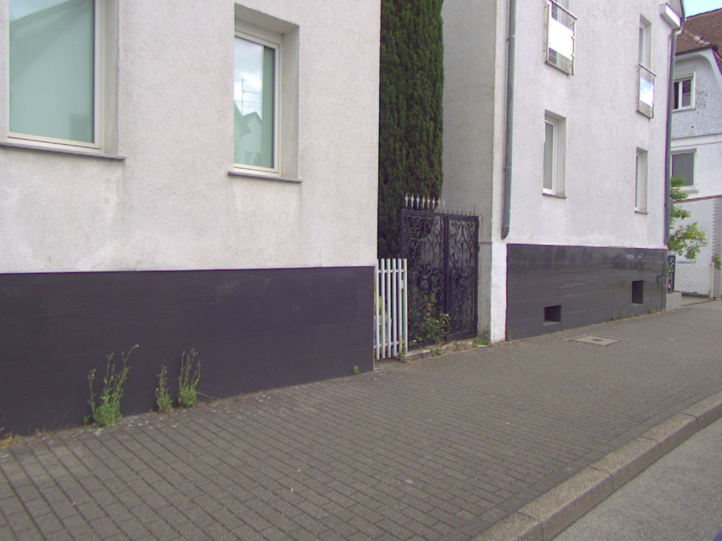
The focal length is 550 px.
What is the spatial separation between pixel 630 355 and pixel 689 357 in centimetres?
75

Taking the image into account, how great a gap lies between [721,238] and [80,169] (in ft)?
70.3

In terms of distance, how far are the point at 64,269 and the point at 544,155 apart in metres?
7.92

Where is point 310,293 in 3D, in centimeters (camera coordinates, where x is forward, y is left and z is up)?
(551, 52, -22)

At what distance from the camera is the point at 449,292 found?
315 inches

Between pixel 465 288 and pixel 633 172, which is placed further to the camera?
pixel 633 172

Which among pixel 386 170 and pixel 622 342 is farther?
pixel 622 342

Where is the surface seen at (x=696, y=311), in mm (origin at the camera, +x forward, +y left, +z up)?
(14394, -8232, -956)

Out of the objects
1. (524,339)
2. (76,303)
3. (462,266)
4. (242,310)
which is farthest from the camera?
(524,339)

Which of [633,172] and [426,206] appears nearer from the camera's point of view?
[426,206]

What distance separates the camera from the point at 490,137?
834 centimetres

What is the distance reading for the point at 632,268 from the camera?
12.7m

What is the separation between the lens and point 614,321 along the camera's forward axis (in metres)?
11.5

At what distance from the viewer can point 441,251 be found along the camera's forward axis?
7.82 meters

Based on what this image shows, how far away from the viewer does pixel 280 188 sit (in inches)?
205

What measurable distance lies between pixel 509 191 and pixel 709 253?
15.2 metres

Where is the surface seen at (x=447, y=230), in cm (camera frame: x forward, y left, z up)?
(866, -133, 60)

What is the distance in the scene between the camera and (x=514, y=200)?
8810 millimetres

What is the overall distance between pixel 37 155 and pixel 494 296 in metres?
6.56

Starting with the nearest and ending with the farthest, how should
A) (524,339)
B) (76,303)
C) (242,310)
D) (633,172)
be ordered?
(76,303), (242,310), (524,339), (633,172)

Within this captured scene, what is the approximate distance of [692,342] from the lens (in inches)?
374

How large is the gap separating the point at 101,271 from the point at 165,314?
63cm

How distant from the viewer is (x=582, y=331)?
9.92 metres
